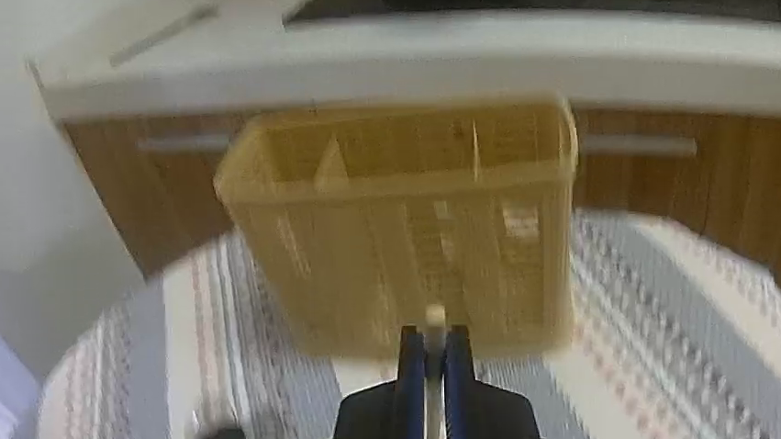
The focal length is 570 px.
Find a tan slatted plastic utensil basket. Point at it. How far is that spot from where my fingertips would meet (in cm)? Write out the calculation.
Where the fingertips would meet: at (438, 367), depth ~ 12.9 cm
Tan slatted plastic utensil basket: at (408, 230), depth ~ 28.2 cm
Ahead = object depth - fingertip depth = 28.2 - 12.9 = 15.3 cm
Right of the fingertips ~ -1.4 cm
Down from the fingertips ~ -2.7 cm
Straight-line distance = sqrt(ahead**2 + right**2 + down**2) = sqrt(15.3**2 + (-1.4)**2 + (-2.7)**2) = 15.6 cm
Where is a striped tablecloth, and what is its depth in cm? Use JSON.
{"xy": [666, 395], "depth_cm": 30.3}
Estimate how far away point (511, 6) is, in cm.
52.9
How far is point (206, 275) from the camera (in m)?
0.45
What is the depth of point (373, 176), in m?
0.35
